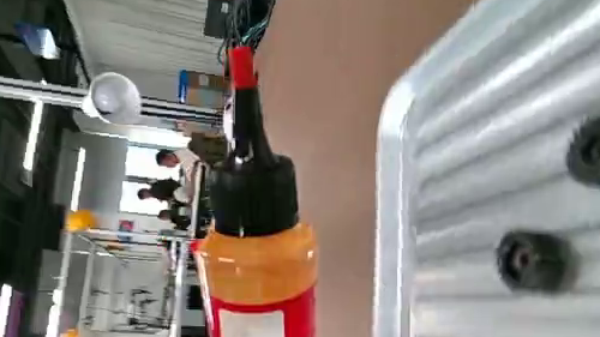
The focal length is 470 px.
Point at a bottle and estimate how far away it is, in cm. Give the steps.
Position in the image: (257, 254)
Edges: (199, 272), (316, 271)
Span in pixels = √((316 - 199)² + (272 - 271)²) = 117 px
Real span ≈ 2.9 cm
Depth = focal length × real span / span in pixels = 470 × 2.9 / 117 = 11.6 cm
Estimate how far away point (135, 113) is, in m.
1.034
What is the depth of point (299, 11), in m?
0.621
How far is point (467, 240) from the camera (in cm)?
20.6
